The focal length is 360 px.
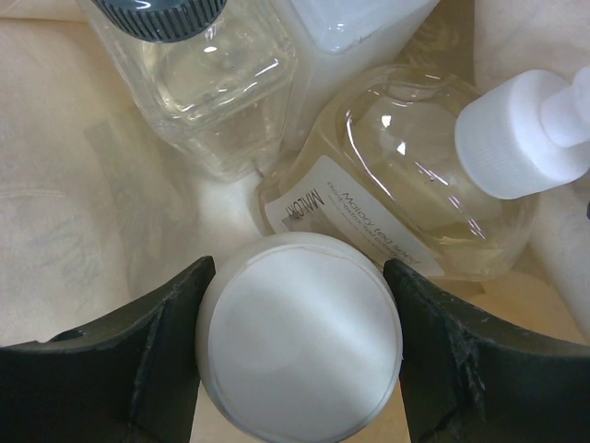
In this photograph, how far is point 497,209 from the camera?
10.8cm

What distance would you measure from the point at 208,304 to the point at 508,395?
0.249 ft

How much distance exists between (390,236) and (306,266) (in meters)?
0.033

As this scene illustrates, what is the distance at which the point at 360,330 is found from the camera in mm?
104

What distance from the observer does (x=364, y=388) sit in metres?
0.102

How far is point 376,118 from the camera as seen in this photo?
0.110 metres

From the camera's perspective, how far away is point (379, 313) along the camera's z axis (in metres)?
0.105

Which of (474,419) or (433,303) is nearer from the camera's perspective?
(474,419)

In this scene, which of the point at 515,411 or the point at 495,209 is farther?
the point at 495,209

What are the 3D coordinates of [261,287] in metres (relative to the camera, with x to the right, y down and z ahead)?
(-0.011, 0.019, 0.104)

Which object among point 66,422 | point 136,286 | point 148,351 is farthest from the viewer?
point 136,286

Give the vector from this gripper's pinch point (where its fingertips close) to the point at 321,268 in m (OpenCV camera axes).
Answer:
(0.005, -0.006, -0.043)

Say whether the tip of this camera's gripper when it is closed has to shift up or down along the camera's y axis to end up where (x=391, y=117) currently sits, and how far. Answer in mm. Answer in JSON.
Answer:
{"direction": "up", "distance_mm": 51}

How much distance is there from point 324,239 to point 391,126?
0.040 metres

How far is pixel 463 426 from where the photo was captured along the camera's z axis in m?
0.078

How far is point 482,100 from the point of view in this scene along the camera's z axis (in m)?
0.090

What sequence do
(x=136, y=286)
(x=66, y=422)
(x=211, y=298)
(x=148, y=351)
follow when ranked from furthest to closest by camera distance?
(x=136, y=286) > (x=211, y=298) > (x=148, y=351) > (x=66, y=422)

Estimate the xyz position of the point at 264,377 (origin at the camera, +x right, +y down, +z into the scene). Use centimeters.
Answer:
(-1.0, 4.4, 10.1)

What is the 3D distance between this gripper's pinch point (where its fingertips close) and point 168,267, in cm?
9.2

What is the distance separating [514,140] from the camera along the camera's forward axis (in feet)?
0.267

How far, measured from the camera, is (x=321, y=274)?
10.6 centimetres

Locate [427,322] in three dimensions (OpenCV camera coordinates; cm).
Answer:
(3.5, 2.8, 9.9)

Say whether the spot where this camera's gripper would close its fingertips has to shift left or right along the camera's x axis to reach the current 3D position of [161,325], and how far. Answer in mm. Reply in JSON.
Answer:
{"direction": "left", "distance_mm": 36}

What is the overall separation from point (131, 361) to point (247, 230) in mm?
159

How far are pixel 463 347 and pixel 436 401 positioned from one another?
2.5 cm
